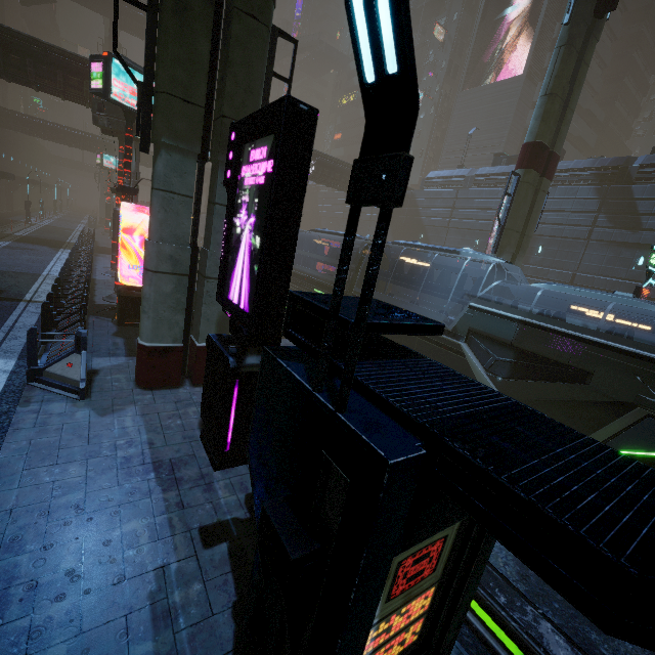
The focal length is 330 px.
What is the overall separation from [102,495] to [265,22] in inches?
380

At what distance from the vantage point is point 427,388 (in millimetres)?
2344

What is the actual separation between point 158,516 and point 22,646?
1761mm

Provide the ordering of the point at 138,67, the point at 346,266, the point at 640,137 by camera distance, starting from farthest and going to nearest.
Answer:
the point at 640,137
the point at 138,67
the point at 346,266

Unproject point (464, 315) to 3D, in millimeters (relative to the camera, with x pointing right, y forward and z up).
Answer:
(4944, 11852, 426)

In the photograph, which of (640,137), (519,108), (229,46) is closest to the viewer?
(229,46)

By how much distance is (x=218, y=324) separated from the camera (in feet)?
28.3

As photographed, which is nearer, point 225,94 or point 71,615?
point 71,615

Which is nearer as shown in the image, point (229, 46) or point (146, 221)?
point (229, 46)

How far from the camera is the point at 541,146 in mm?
13859

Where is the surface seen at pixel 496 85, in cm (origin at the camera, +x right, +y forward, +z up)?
(2077, 4016, 2968)

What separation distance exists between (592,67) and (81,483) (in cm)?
5931

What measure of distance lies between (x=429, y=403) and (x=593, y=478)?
33.6 inches

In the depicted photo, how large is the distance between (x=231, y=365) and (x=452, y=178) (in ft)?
113

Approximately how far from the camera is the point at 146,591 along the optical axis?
3.91m

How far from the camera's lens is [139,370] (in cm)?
802

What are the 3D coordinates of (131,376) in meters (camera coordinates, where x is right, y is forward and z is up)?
(-5.22, 8.72, -1.29)

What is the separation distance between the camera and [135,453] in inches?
237

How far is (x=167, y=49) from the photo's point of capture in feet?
20.9

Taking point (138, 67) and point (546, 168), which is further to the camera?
point (546, 168)

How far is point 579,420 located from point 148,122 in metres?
13.0

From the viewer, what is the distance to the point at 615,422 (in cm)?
863

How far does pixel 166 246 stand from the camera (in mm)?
7383
